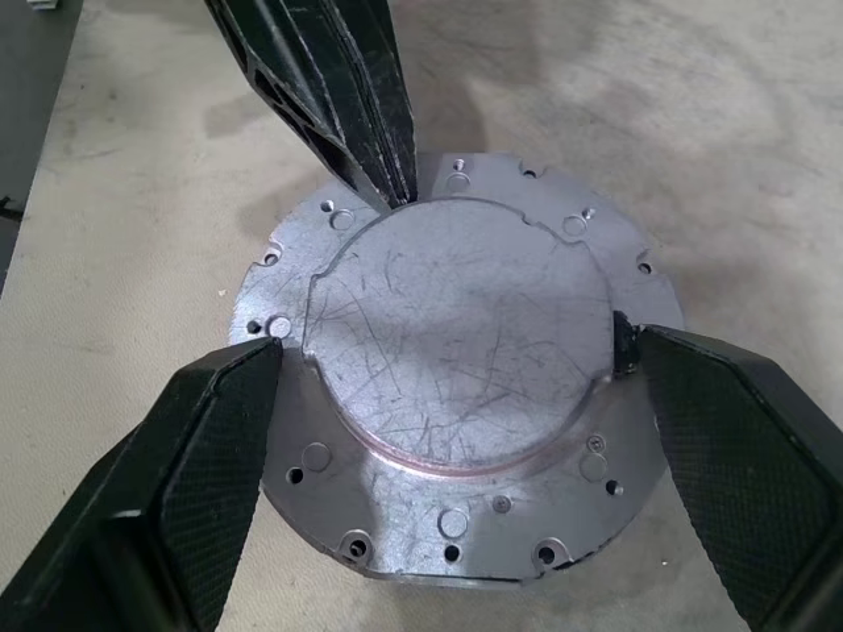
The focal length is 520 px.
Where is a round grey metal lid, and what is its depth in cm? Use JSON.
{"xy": [457, 437], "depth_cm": 9.0}
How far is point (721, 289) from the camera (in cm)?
13.7
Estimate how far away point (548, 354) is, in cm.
9.6
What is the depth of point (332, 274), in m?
0.103
